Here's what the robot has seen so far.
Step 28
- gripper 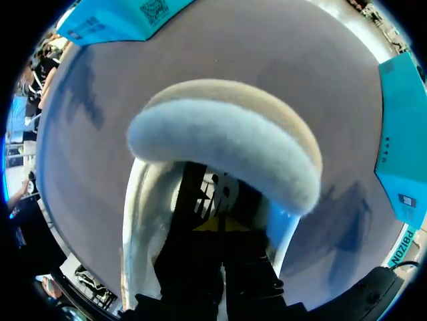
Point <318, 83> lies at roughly 122 millimeters from the camera.
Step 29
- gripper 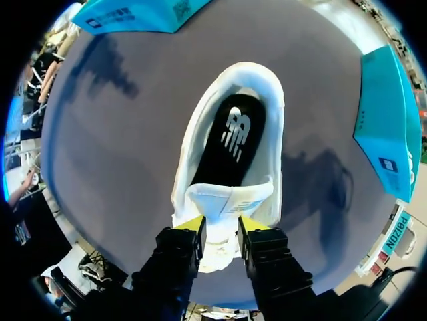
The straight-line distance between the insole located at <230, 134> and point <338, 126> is 221 millimeters.
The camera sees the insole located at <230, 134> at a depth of 163 millimeters.
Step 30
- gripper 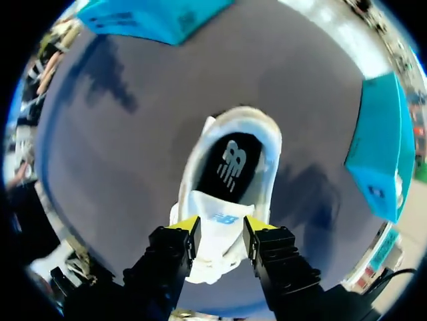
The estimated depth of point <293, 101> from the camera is 202 millimeters.
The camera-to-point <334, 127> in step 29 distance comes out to 196 millimeters.
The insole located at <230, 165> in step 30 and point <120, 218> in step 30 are 250 millimeters apart.
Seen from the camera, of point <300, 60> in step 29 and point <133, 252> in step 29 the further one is point <133, 252> in step 29.
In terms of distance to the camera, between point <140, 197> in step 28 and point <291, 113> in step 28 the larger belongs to point <291, 113> in step 28.
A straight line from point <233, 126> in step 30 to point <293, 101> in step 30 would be 172 millimeters long.
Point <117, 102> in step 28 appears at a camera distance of 131 millimeters.
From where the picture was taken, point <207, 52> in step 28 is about 123 millimeters away.
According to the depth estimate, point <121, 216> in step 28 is 147 millimeters from the camera.
